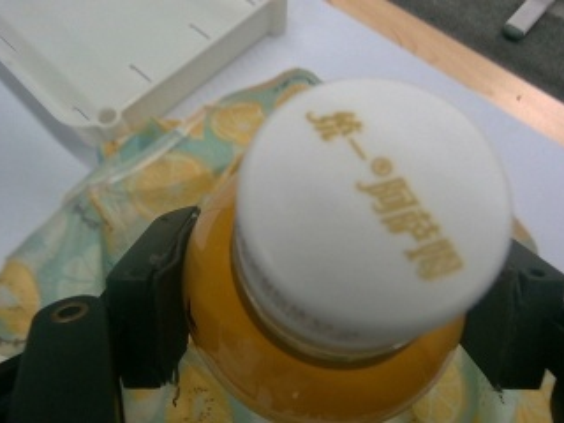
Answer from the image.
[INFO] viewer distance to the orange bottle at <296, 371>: 3 inches
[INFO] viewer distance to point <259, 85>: 9 inches
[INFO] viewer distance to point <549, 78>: 45 inches
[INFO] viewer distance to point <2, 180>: 11 inches
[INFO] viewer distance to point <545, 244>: 10 inches
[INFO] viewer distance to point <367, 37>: 13 inches
